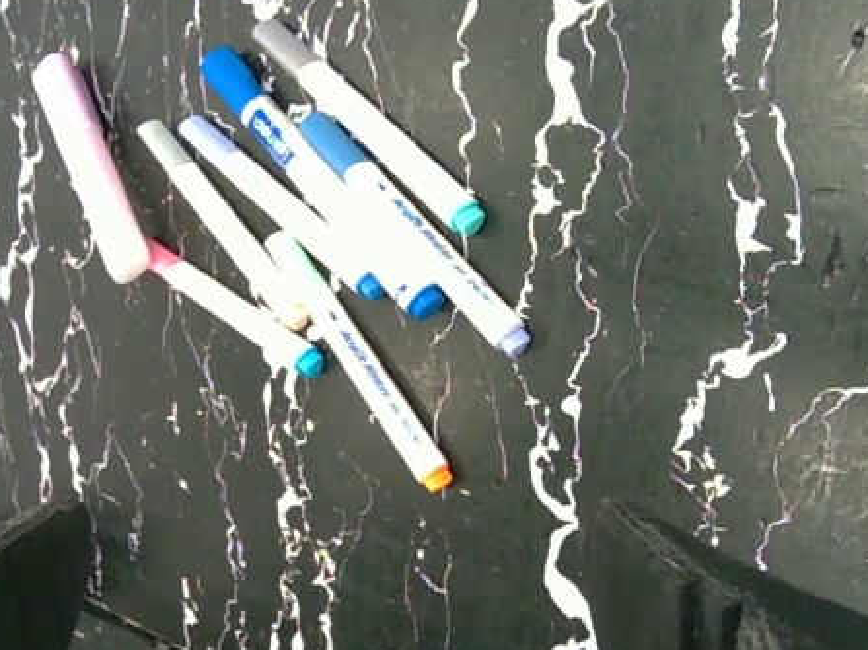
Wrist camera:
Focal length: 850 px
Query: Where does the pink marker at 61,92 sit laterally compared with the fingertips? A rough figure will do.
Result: Centering the tool tip on the pink marker at 61,92 calls for a sideways translation of 14 centimetres left.
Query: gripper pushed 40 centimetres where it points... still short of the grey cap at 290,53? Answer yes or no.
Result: no
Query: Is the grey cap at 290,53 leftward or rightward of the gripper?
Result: Relative to the gripper, the grey cap at 290,53 is on the left.
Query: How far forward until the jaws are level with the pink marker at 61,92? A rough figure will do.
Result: The fingertips would come level with the pink marker at 61,92 after a forward move of 29 centimetres.
